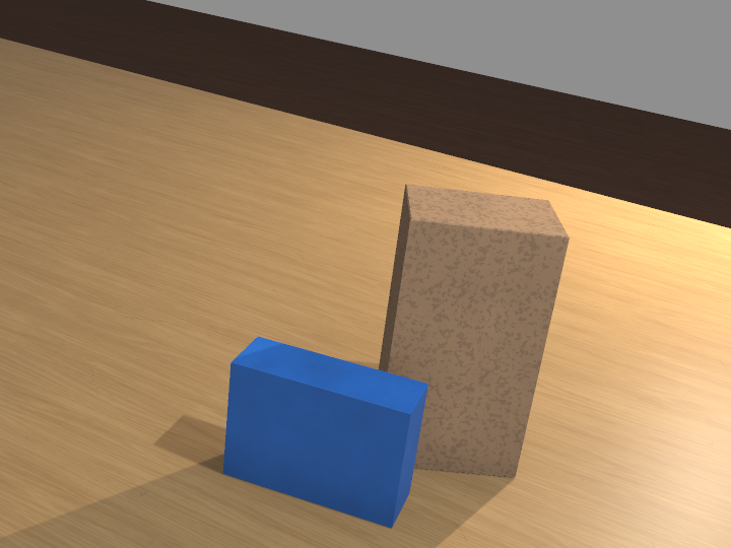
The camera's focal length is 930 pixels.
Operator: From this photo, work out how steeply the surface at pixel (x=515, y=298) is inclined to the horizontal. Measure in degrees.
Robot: 90 deg
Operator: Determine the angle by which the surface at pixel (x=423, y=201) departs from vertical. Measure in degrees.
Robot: 90 deg
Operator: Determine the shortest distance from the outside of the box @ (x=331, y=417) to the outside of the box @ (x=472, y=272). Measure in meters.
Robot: 0.021 m
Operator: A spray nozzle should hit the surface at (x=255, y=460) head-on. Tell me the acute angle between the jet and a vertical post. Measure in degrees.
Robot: 90 deg
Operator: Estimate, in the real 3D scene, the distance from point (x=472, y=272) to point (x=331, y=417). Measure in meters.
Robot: 0.131 m
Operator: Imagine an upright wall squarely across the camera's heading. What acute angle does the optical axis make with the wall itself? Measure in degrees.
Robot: 66 deg
